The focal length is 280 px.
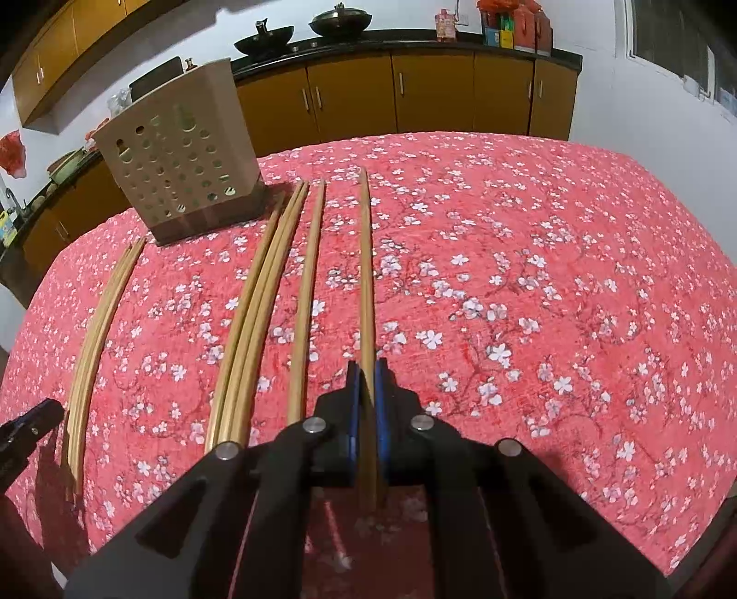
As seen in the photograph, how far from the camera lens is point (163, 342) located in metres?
0.153

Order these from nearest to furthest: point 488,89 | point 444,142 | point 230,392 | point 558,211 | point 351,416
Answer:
point 351,416
point 230,392
point 558,211
point 444,142
point 488,89

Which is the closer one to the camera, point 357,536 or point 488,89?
point 357,536

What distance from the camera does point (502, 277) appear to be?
0.158 metres

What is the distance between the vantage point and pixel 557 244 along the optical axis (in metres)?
0.172

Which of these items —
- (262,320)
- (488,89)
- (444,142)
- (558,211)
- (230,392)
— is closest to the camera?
(230,392)

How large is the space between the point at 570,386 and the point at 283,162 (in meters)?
0.345

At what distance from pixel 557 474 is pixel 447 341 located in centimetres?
8.8

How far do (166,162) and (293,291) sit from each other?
6.31 inches

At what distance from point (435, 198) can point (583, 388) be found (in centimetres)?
17.7

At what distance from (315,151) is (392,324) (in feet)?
0.863

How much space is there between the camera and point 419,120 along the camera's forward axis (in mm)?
1169

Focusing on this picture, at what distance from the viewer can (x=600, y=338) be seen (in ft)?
0.399

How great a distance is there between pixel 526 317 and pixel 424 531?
11.9cm

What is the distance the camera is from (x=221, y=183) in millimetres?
198

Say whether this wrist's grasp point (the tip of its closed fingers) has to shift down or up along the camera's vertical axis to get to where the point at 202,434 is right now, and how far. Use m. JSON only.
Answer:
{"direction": "down", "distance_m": 0.032}

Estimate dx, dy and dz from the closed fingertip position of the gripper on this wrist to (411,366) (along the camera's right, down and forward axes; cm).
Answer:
(2.0, -0.6, 0.1)

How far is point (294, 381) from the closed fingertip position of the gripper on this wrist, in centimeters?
3.6

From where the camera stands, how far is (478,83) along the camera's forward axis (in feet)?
3.337

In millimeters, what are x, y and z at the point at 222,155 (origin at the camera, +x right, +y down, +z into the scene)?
(-113, -113, 179)

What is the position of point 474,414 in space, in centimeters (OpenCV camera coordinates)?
(4.7, 5.0, 11.2)

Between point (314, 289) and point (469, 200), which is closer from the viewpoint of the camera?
point (314, 289)

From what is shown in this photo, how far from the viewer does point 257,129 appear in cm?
106.7

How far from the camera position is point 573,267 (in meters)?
0.157

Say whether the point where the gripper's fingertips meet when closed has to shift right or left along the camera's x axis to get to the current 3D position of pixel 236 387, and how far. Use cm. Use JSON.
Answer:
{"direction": "left", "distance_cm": 6.7}

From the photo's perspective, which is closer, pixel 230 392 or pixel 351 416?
pixel 351 416

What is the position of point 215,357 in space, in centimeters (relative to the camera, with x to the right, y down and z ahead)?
(-8.7, 3.3, 14.3)
